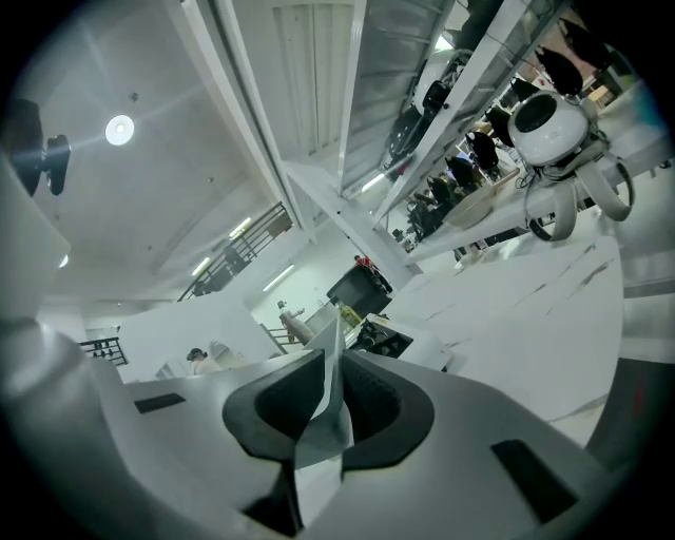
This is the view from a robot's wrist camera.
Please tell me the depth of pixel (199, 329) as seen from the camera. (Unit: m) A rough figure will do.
It's about 2.09 meters away.
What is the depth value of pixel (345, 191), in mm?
About 1408 millimeters from the camera.
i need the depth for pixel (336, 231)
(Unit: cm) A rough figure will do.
It's roughly 506 centimeters from the lens.
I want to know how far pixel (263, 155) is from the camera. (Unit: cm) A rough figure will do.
Around 159 centimeters.
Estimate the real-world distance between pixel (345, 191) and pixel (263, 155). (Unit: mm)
About 1178 millimeters apart.
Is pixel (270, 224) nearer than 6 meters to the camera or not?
yes
